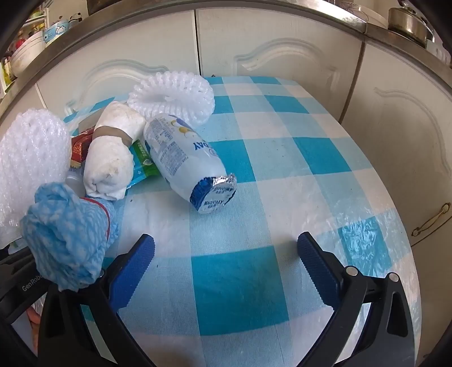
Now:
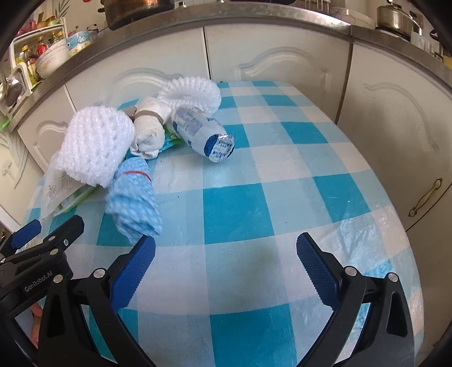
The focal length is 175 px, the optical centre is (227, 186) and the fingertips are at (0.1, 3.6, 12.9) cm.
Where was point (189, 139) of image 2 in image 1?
[167, 178]
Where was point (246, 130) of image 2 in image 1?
[248, 150]
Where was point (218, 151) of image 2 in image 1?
[213, 200]
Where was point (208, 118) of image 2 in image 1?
[196, 144]
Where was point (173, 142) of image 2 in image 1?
[146, 171]
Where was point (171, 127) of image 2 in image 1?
[144, 146]
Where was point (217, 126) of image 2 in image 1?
[210, 158]
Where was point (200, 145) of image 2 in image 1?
[185, 189]
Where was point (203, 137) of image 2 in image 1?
[189, 178]
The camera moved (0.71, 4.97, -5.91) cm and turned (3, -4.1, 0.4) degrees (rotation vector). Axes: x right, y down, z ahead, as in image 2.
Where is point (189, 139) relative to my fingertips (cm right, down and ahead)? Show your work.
Match in image 1: (167, 178)
Lens distortion: small
Corrected for the turn = (167, 178) rotated by (-3, 4.1, -0.4) degrees = (181, 188)
Shift in y = 188 - 139 = 49 px
Pixels from centre = 188 - 186 = 2 px
Depth = (focal length * move down - pixels from centre * move ahead) / shift = (175 * 4.97 - 2 * (-5.91)) / 49 = (869.75 - (-11.82)) / 49 = 881.57 / 49 = 18.0 cm
Right of the camera ≈ -4.1 cm
Down from the camera ≈ -5.1 cm
From the fingertips = (right, down, depth) - fingertips = (-4.1, -5.1, 18.0) - (0.1, 3.6, 12.9) = (-4.2, -8.7, 5.1) cm
Between the fingers? no
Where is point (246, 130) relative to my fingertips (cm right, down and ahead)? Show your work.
Match in image 1: (248, 150)
Lens distortion: too large to triangulate
Depth ≈ 22.6 cm
Right of the camera ≈ 2.6 cm
Down from the camera ≈ -7.7 cm
From the fingertips = (right, down, depth) - fingertips = (2.6, -7.7, 22.6) - (0.1, 3.6, 12.9) = (2.5, -11.3, 9.7) cm
Between the fingers? no
